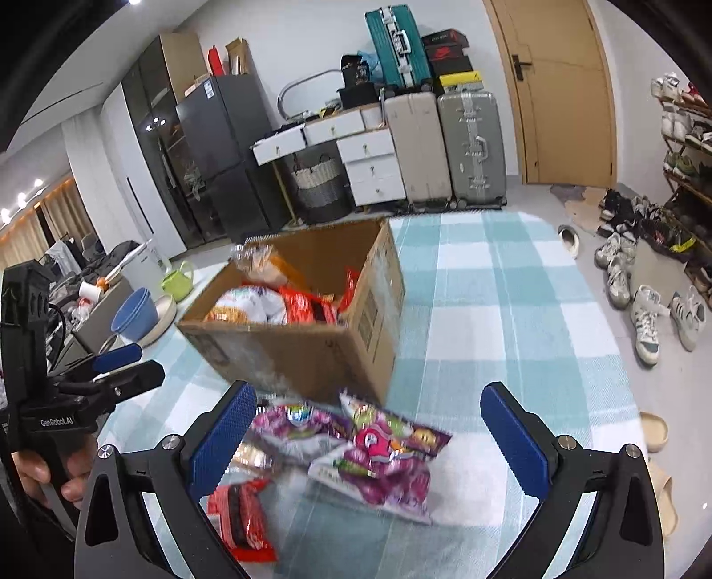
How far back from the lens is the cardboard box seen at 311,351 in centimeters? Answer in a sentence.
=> In camera coordinates, the cardboard box seen at 311,351 has a depth of 20.9 cm.
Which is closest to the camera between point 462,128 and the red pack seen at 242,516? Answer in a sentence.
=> For point 462,128 versus the red pack seen at 242,516, closer to the camera is the red pack seen at 242,516.
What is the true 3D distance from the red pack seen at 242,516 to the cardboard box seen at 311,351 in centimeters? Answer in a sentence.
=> The red pack seen at 242,516 and the cardboard box seen at 311,351 are 15.5 cm apart.
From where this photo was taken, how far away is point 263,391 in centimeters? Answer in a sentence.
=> The camera's distance to point 263,391 comes out to 30.2 cm.
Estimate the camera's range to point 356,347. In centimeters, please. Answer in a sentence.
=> From the viewpoint of this photo, point 356,347 is 19.3 cm away.
